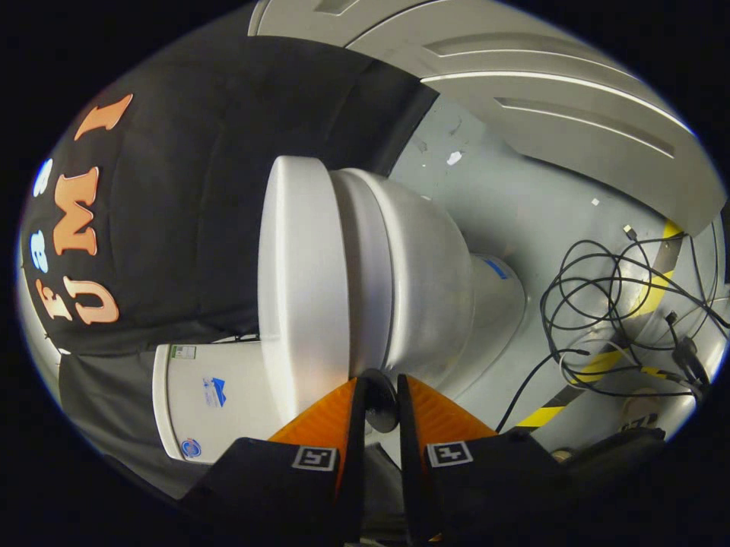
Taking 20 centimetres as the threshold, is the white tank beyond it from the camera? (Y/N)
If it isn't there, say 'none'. Y.
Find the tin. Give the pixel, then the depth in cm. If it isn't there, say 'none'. none
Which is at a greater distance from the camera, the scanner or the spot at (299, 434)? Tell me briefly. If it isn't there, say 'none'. none
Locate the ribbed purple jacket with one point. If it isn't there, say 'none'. none
